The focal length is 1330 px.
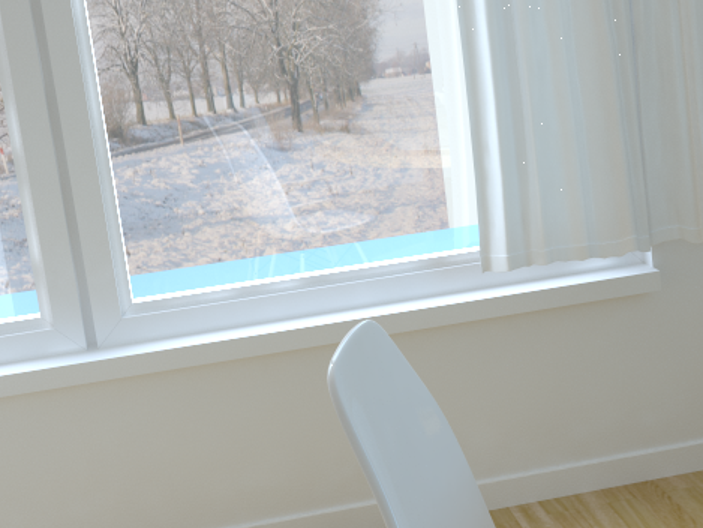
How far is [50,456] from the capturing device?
123 inches

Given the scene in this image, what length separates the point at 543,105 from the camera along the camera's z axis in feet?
9.93

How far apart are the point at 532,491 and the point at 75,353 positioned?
1158 mm

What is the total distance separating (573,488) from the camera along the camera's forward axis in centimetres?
331

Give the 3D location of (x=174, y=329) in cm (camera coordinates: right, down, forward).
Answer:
(-41, 15, 318)

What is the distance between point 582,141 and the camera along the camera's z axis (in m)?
3.05

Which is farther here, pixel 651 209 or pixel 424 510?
pixel 651 209

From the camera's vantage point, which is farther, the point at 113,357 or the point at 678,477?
the point at 678,477

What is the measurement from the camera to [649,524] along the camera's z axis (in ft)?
10.1

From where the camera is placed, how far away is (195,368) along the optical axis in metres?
3.14

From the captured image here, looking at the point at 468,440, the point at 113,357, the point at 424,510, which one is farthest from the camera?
the point at 468,440

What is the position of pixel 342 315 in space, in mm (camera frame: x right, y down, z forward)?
(-20, 122, 3170)

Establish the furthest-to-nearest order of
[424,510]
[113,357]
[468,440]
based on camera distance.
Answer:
[468,440], [113,357], [424,510]

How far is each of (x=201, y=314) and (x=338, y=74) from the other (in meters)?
0.65

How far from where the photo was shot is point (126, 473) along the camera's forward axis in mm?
3162

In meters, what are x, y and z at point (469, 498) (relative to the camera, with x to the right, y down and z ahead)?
(0.15, 0.30, 1.73)

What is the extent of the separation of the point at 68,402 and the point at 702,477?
61.3 inches

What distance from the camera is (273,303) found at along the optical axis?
3196mm

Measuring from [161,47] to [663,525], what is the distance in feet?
5.27

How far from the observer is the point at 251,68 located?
10.2ft

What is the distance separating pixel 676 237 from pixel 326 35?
966mm

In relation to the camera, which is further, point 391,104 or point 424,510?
point 391,104

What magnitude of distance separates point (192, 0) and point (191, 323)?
0.75 meters
